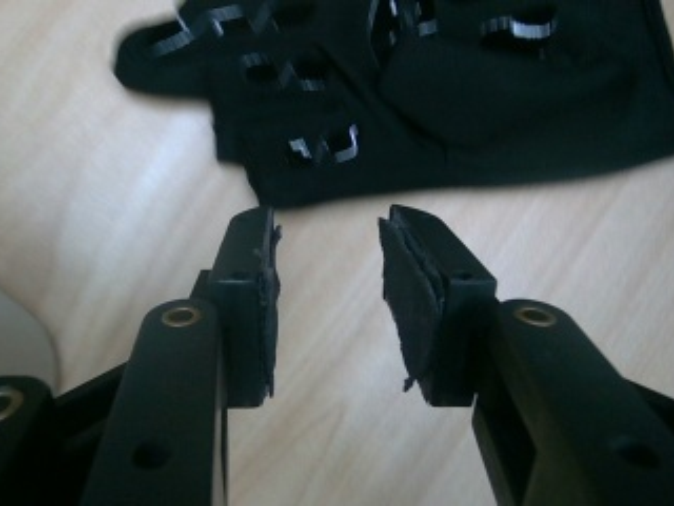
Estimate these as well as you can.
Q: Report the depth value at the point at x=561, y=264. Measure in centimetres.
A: About 18.6 centimetres from the camera.
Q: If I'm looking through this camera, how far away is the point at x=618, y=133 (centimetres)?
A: About 18.4 centimetres from the camera.
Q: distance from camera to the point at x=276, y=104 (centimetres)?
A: Roughly 17.4 centimetres from the viewpoint.
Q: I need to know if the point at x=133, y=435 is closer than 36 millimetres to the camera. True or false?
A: False
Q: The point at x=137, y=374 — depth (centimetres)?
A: 6.1 centimetres.
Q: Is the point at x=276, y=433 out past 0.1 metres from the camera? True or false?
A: True
